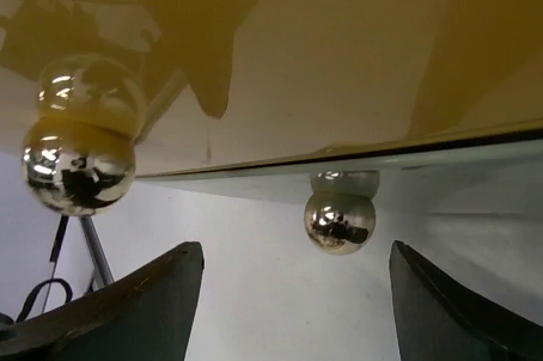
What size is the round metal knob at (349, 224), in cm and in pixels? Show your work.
Physical size: about 2.2 cm
Opposite edges: (304, 221), (374, 226)
Apparent size = sqrt((374 - 304)^2 + (226 - 221)^2) = 70 px
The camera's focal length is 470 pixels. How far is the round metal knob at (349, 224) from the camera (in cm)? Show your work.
Depth = focal length * physical size / apparent size = 470 * 2.2 / 70 = 14.8 cm
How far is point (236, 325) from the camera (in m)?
0.296
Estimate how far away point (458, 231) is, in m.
0.181
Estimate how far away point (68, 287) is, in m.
0.633
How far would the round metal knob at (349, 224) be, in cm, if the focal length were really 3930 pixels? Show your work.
Depth = focal length * physical size / apparent size = 3930 * 2.2 / 70 = 123.5 cm
